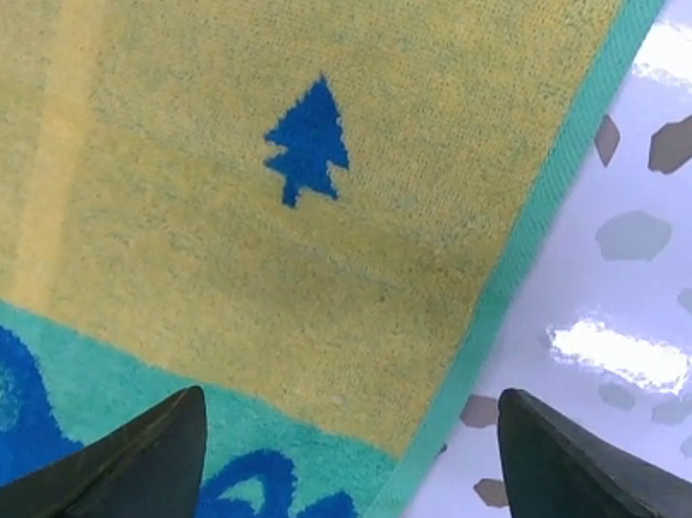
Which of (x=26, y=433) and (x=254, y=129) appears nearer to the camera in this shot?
(x=254, y=129)

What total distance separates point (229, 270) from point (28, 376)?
0.293ft

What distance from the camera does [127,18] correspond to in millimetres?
202

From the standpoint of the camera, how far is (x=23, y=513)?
0.256 ft

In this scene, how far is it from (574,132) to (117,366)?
0.533 ft

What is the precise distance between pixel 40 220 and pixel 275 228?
8.0 centimetres

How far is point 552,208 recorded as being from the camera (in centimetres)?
19.0

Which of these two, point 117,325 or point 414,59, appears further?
point 117,325

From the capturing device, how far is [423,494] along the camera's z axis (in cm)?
22.2

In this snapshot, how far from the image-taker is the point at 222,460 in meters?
0.23

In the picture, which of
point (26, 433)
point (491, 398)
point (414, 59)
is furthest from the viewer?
point (26, 433)

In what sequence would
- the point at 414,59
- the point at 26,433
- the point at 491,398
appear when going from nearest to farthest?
the point at 414,59 → the point at 491,398 → the point at 26,433

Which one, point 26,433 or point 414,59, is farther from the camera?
point 26,433

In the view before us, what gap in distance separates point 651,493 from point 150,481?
0.07 meters

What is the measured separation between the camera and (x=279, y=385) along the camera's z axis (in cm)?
21.9

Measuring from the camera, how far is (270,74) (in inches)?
7.75

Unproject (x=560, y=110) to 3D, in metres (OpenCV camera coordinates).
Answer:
(0.057, -0.039, 0.184)

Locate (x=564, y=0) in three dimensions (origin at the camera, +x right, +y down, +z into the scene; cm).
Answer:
(5.6, -6.6, 17.8)

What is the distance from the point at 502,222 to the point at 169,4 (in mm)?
113

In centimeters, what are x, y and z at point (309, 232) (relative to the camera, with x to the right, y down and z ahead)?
(-1.1, -0.8, 20.5)

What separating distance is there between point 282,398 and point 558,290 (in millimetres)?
94

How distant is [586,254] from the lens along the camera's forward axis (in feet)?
0.63

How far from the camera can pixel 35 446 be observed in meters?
0.25
